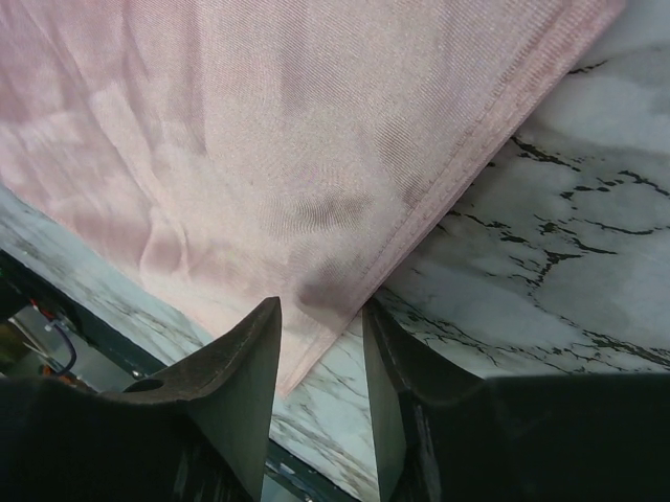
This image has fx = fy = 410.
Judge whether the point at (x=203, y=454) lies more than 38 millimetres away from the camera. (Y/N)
Y
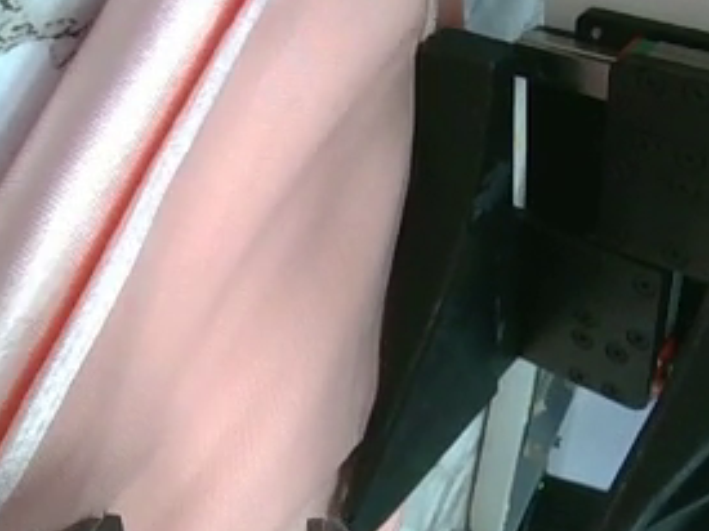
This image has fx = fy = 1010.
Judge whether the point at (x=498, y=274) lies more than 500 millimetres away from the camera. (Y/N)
N
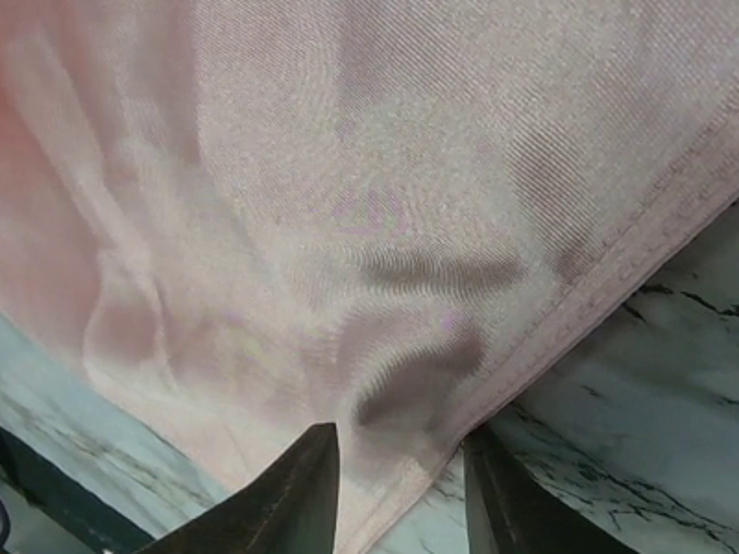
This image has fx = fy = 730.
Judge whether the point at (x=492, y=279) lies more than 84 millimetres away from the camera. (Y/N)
Y
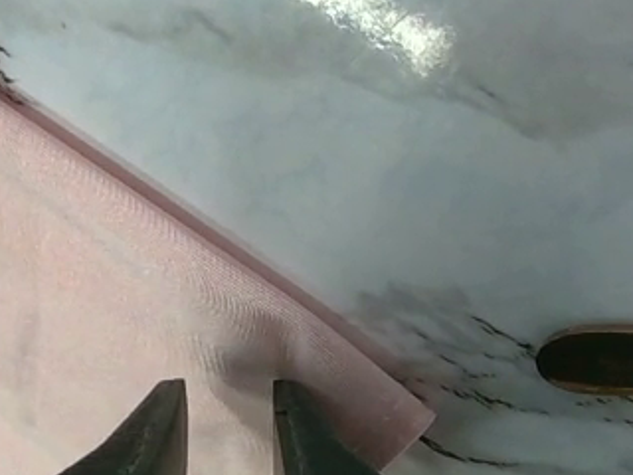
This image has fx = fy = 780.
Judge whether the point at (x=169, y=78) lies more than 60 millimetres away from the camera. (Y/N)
Y
